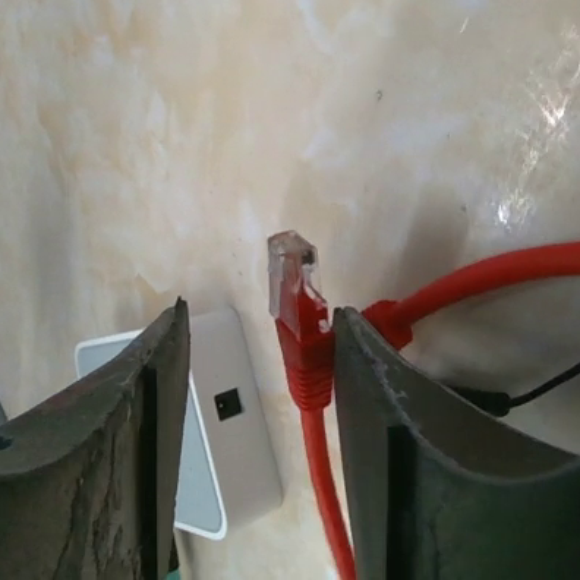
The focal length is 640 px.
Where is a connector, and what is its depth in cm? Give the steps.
Position in the image: (298, 302)
Edges: (276, 326), (329, 314)
Size in the image = sqrt((329 - 276)**2 + (326 - 314)**2) = 54 px
Actual size ~ 1.3 cm
Distance = focal length * actual size / size in the image = 640 * 1.3 / 54 = 15.4 cm
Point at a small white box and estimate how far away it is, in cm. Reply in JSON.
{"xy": [229, 491], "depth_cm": 19.3}
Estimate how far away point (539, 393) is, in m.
0.125
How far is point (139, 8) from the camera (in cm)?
23.0
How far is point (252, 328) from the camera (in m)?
0.204
